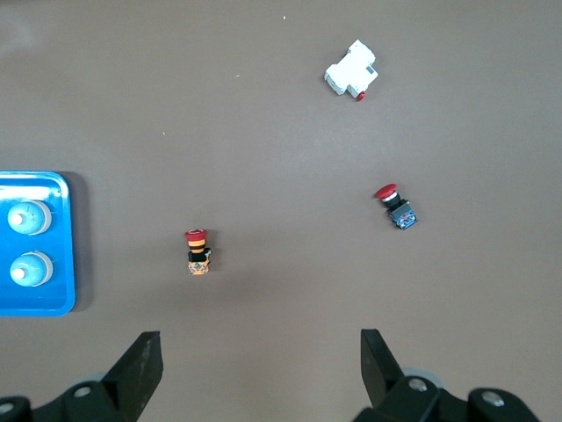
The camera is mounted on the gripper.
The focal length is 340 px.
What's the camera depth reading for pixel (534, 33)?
0.580 m
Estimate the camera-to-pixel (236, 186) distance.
0.616 m
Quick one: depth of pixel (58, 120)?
0.612 m
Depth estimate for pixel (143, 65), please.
0.600 m
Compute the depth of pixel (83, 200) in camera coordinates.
0.625 m
